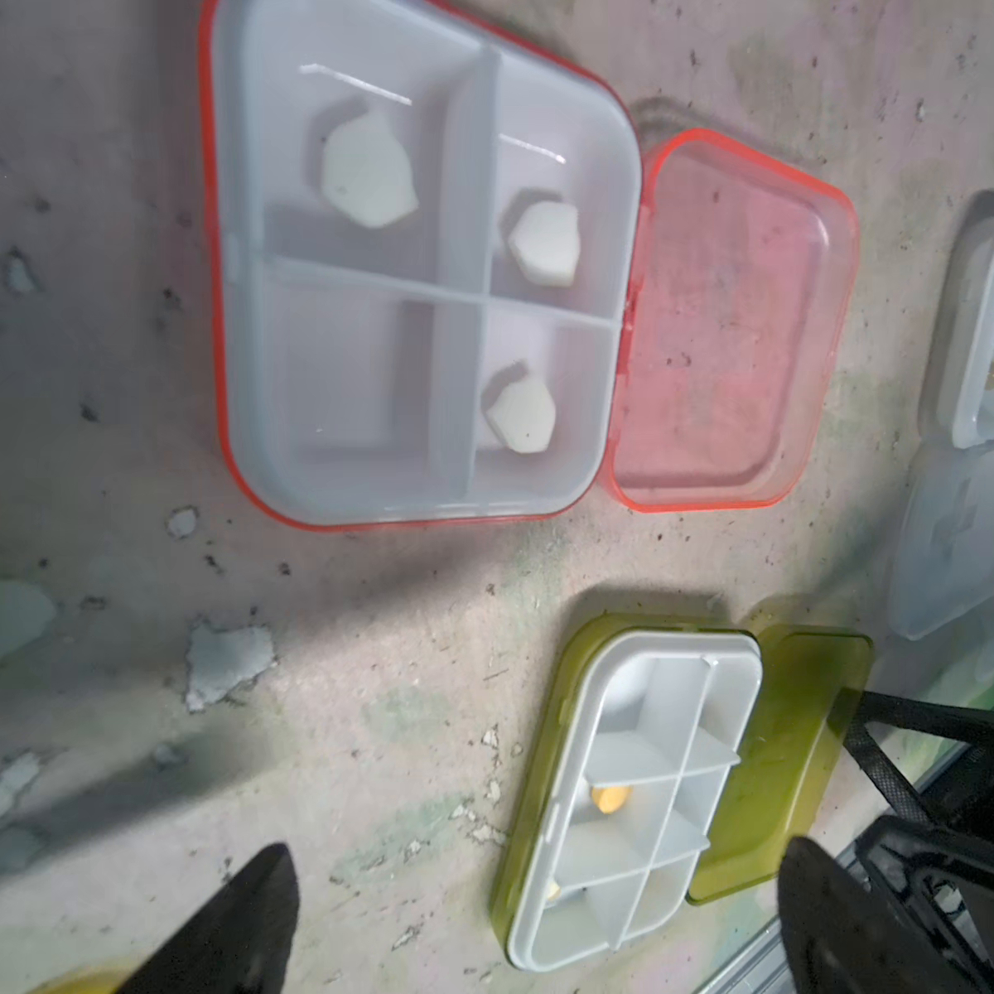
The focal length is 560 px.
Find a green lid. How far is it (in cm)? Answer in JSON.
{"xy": [817, 660], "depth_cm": 20.1}
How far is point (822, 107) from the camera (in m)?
0.131
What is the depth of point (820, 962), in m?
0.079
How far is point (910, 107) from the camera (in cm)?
14.7
